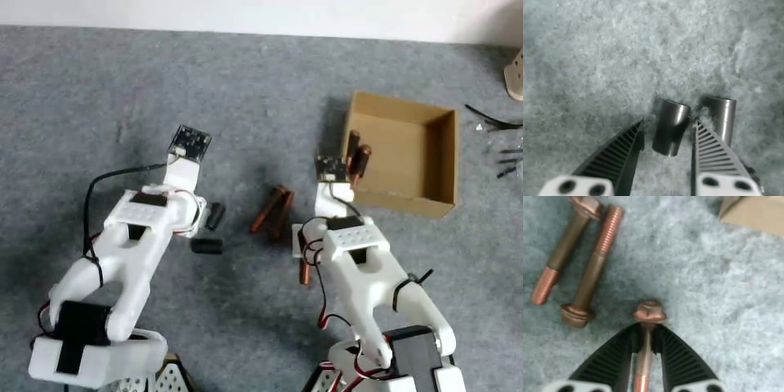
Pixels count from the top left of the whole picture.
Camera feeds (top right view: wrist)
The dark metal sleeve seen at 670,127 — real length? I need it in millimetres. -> 36 millimetres
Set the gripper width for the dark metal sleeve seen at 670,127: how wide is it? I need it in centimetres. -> 1.9 centimetres
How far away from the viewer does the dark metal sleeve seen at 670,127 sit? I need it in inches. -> 4.8 inches
